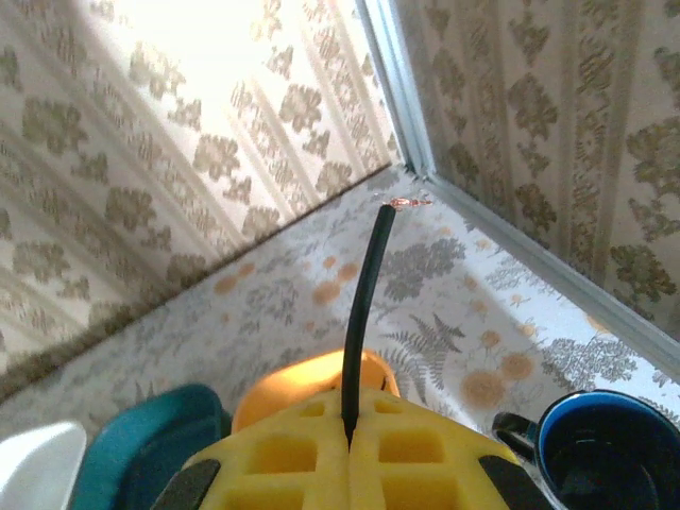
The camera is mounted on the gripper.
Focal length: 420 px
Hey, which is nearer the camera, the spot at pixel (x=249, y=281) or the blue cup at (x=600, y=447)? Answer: the blue cup at (x=600, y=447)
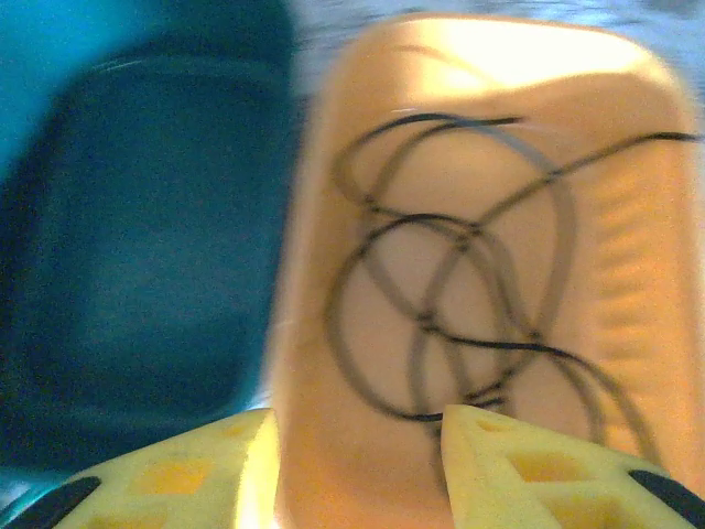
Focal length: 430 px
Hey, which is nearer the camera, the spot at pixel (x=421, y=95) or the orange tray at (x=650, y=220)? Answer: the orange tray at (x=650, y=220)
